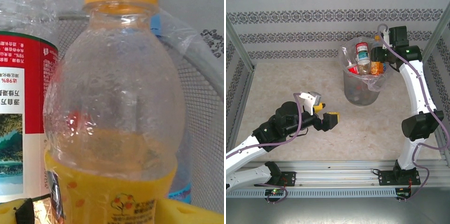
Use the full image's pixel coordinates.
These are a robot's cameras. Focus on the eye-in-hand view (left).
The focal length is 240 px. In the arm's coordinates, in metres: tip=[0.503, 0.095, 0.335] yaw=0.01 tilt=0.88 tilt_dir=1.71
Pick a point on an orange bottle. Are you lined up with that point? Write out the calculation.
Orange bottle: at (110, 155)
Where the gripper would land if lowered vertically: (94, 210)
Offset right in the picture ≈ 0.007 m
Offset up in the picture ≈ 0.022 m
Picture right, in the arm's axes = (cos(yaw), sin(yaw)) = (cos(0.01), sin(0.01)) = (1.000, 0.010)
Picture up, in the arm's axes = (-sin(yaw), cos(yaw)) = (-0.010, 1.000)
Move = offset right × picture right + offset up × picture up = 0.007 × (1.000, 0.010) + 0.022 × (-0.010, 1.000) = (0.007, 0.022) m
New position = tip + move = (0.503, 0.095) + (0.007, 0.022) = (0.510, 0.117) m
Length of the move = √(0.007² + 0.022²) = 0.023 m
Lined up (within 0.02 m)? 0.023 ≥ 0.02, so no
